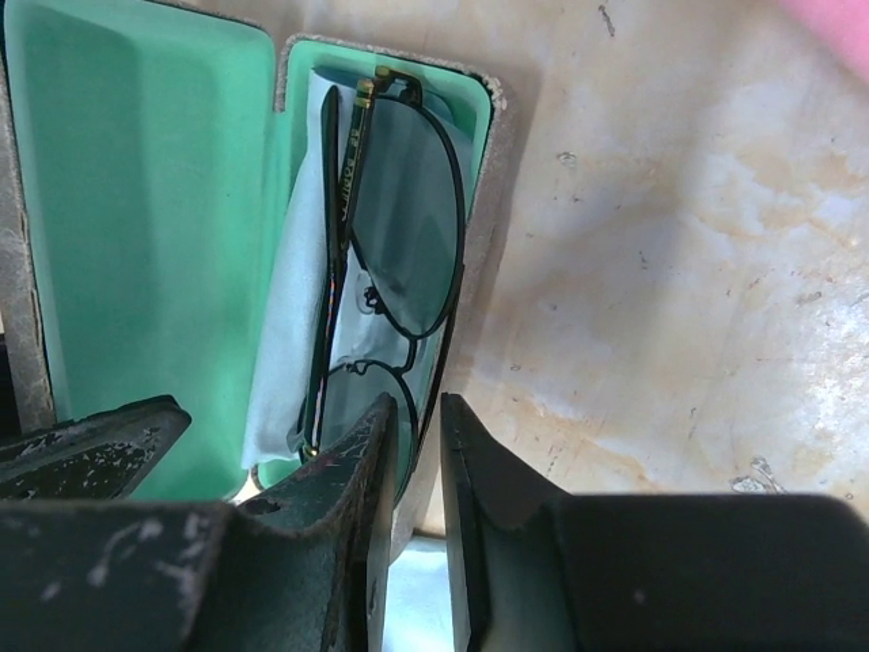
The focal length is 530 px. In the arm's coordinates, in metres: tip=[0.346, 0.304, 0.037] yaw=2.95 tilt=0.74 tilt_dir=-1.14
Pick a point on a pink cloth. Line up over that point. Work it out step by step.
Pink cloth: pixel (839, 21)
Where the gripper would land: (431, 395)
Error right in the image ≈ 0.080 m
Error up in the image ≈ 0.087 m
Image right, in the arm's axes = (cos(yaw), sin(yaw)) = (cos(2.95), sin(2.95)) = (-0.982, 0.190)
Image up, in the arm's axes = (-sin(yaw), cos(yaw)) = (-0.190, -0.982)
Move = error right × image right + error up × image up = 0.080 × (-0.982, 0.190) + 0.087 × (-0.190, -0.982) = (-0.095, -0.070) m
Goal = tip + move = (0.346, 0.304) + (-0.095, -0.070) = (0.251, 0.234) m
Distance to move = √((-0.095)² + (-0.070)²) = 0.118 m
Lined up before moving (within 0.02 m)? 0.118 ≥ 0.02, so no
